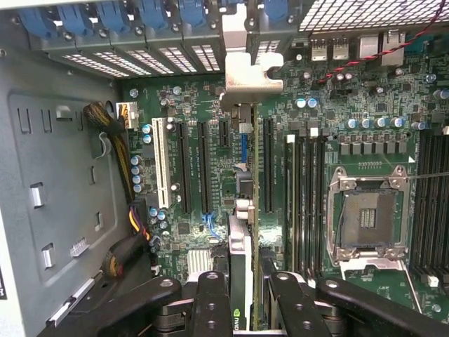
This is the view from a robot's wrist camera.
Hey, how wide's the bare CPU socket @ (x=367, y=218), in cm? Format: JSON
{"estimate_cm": 5.0}
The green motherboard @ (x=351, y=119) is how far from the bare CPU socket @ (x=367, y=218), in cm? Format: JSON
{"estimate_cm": 9.8}
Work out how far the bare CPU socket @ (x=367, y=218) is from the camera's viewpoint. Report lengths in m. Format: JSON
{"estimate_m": 0.267}
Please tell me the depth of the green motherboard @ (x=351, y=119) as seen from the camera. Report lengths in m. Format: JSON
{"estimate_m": 0.249}
